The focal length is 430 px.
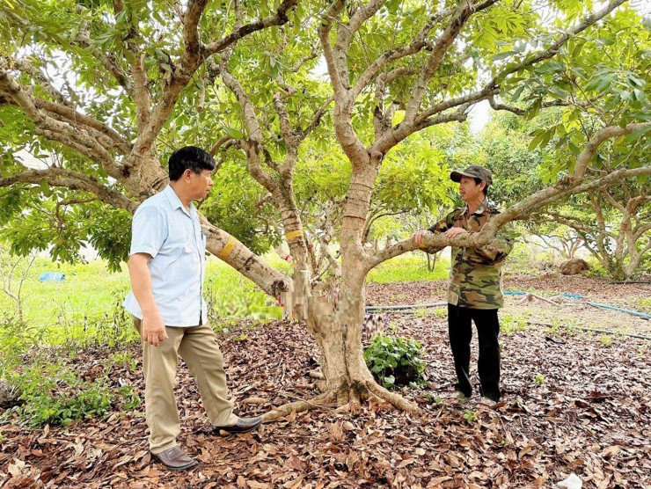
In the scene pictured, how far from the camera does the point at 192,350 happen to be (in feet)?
8.44

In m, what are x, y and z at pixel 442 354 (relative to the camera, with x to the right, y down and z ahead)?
(1.20, 1.13, 4.39)

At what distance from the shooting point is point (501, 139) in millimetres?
13125

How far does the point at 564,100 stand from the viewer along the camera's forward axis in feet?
8.05

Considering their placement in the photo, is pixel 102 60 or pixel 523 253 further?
pixel 523 253

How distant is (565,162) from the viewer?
2.75m

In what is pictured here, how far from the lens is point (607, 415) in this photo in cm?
299

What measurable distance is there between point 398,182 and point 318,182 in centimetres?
118

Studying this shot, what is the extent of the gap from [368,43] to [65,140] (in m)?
2.43

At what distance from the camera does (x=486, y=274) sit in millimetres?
2918

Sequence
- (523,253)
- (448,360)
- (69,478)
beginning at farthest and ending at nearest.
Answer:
(523,253), (448,360), (69,478)

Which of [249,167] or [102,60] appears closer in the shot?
[102,60]

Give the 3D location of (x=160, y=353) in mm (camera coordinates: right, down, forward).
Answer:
(-882, 581, 2297)

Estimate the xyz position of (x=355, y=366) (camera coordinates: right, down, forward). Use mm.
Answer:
(213, 854, 3010)

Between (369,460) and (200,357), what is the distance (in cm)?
114

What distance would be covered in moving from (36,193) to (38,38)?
198 cm

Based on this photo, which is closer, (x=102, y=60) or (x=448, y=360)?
(x=102, y=60)

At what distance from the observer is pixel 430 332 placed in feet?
18.0

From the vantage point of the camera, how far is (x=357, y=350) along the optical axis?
3012mm

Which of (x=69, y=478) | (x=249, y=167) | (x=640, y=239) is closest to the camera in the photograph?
(x=69, y=478)

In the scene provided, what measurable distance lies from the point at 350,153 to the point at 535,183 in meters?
10.9

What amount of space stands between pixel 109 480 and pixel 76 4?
3.31 meters

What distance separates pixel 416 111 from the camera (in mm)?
3010
